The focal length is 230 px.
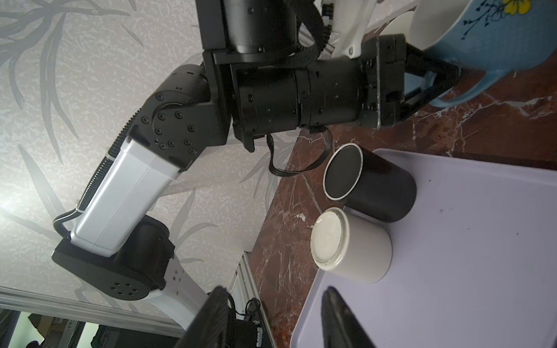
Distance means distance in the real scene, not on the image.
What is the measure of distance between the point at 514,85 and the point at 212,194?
73.3 centimetres

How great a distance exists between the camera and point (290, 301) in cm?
50.8

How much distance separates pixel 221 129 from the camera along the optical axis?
187 millimetres

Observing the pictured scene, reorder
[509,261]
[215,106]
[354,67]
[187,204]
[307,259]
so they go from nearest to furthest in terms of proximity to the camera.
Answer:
[215,106] → [354,67] → [509,261] → [307,259] → [187,204]

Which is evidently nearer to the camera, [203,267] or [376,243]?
[376,243]

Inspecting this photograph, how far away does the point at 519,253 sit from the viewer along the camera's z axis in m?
0.219

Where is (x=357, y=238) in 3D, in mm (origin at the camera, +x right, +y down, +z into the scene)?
(101, 77, 310)

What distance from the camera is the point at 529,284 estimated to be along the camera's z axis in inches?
8.21

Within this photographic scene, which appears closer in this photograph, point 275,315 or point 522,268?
point 522,268

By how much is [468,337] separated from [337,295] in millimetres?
238

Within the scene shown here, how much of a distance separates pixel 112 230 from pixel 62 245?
0.190ft

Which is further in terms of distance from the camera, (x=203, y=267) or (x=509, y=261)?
(x=203, y=267)

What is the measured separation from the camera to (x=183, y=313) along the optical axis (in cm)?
39.9

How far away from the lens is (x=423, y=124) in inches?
14.01

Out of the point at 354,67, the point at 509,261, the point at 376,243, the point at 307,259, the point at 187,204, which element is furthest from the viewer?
the point at 187,204

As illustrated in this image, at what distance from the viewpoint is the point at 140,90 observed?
66.9 cm

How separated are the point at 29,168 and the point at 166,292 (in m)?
0.605

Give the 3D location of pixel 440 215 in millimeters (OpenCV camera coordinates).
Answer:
(193, 46, 290)

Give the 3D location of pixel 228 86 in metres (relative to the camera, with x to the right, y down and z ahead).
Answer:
(-0.042, -0.069, 0.192)

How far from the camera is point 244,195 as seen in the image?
824mm

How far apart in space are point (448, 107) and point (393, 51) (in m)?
0.216

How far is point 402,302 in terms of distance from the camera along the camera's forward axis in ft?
0.977

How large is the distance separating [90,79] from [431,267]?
85.6 centimetres
